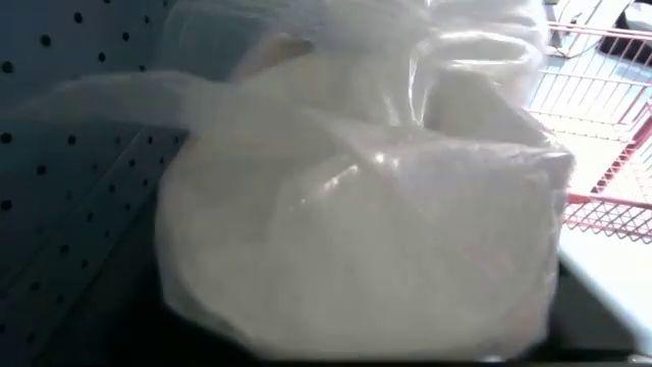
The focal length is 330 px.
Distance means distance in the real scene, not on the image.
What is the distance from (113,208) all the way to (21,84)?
0.103 metres

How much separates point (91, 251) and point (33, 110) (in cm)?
10.5

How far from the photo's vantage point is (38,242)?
203mm

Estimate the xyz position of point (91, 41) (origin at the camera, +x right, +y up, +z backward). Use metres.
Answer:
(-0.154, 0.095, -0.218)

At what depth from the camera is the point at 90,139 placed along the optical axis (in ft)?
0.741

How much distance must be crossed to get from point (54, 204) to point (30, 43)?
0.307 feet

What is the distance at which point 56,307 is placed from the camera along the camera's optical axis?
8.81 inches

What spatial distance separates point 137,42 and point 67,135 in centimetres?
9.0

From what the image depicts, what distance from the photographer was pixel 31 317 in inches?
8.17

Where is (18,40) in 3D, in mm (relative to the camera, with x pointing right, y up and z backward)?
(-164, 78, -179)

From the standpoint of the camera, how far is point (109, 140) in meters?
0.240

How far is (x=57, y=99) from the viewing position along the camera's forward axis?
0.202m

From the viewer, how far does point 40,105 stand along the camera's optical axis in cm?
19.3

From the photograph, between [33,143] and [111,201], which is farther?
[111,201]

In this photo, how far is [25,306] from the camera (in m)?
0.203

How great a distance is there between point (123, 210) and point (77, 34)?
0.418 ft

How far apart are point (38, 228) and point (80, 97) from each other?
8.6 cm

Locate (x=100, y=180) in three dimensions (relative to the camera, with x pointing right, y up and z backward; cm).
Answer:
(-16.2, 0.4, -23.8)

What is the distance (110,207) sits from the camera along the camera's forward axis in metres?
0.252

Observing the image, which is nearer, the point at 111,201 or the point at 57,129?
the point at 57,129

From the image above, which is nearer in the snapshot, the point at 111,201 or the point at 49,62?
the point at 49,62
